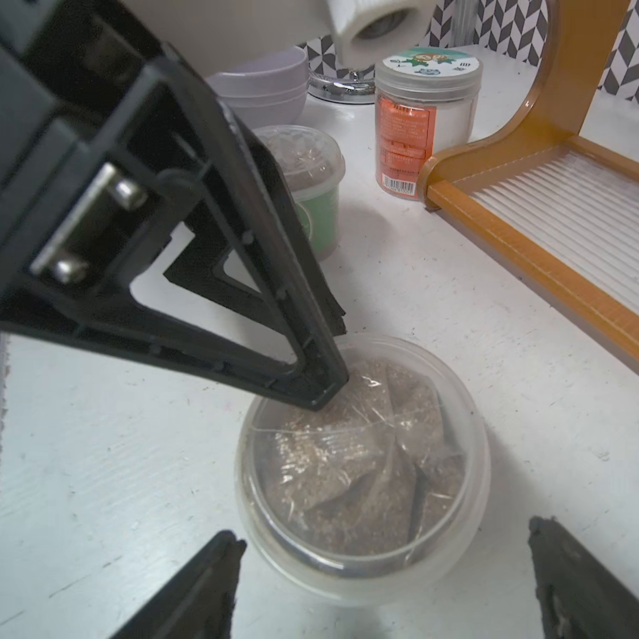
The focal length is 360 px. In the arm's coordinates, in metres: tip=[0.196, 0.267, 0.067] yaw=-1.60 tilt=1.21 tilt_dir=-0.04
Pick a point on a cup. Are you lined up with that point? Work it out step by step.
Cup: pixel (358, 470)
Going straight down, the gripper lands at: (373, 545)
Offset right in the picture: about -0.005 m
Offset up in the picture: about 0.019 m
Picture right, in the arm's axes = (cos(yaw), sin(yaw)) = (cos(-1.60), sin(-1.60)) = (-0.029, -1.000)
Picture up, in the arm's axes = (-sin(yaw), cos(yaw)) = (1.000, -0.029)
Move = offset right * picture right + offset up * picture up = -0.005 * (-0.029, -1.000) + 0.019 * (1.000, -0.029) = (0.019, 0.004) m
Goal = tip + move = (0.196, 0.267) + (0.019, 0.004) = (0.215, 0.271) m
Length of the move = sqrt(0.019^2 + 0.004^2) = 0.019 m
Lined up (within 0.02 m)? 0.019 < 0.02, so yes
